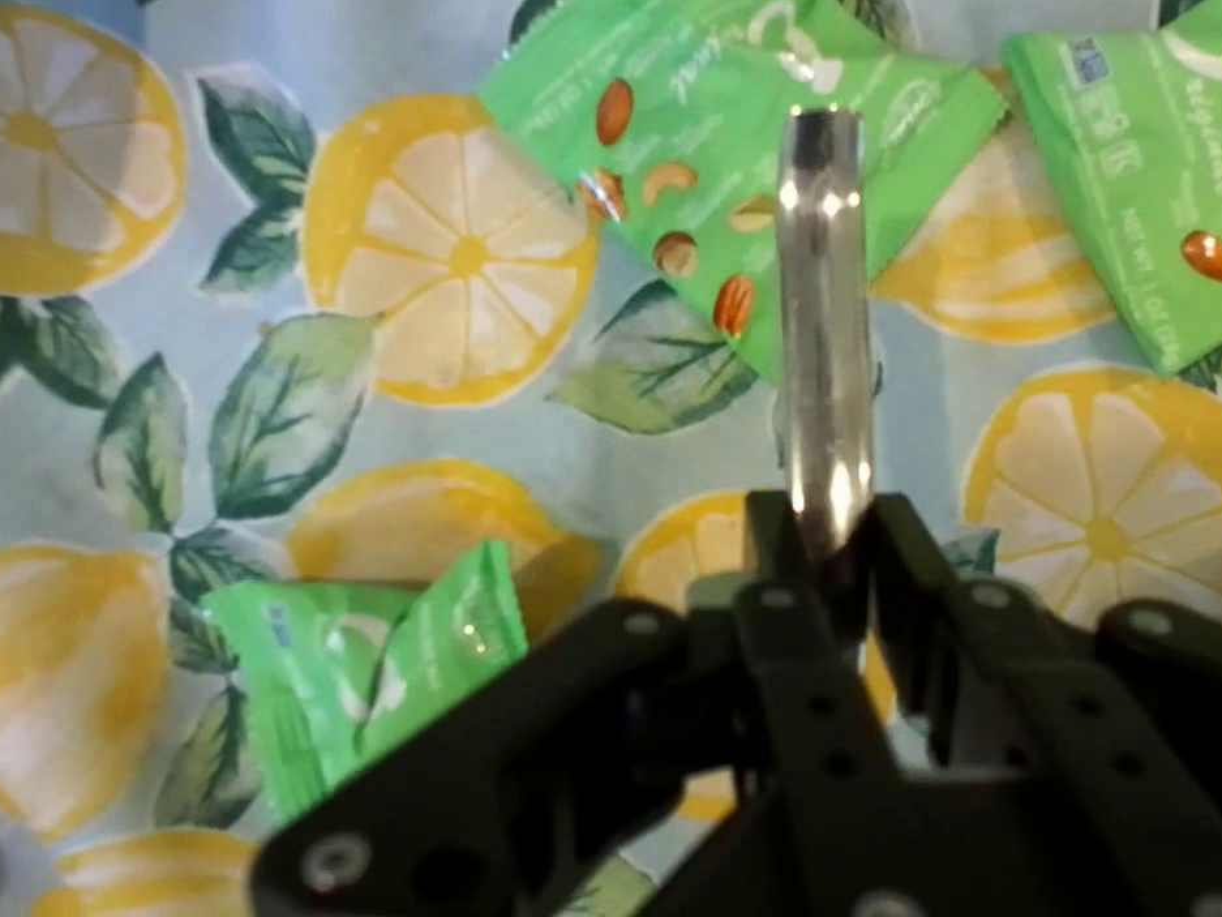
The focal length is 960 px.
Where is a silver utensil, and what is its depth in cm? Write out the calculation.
Position in the image: (824, 317)
Opposite edges: (824, 108), (828, 558)
Size in the image = √((828 − 824)² + (558 − 108)²) = 450 px
Physical size ≈ 7.5 cm
Depth = focal length × physical size ÷ size in the image = 960 × 7.5 ÷ 450 = 16.0 cm
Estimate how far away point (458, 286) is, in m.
0.240
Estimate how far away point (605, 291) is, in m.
0.240
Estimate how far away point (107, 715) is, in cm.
22.8
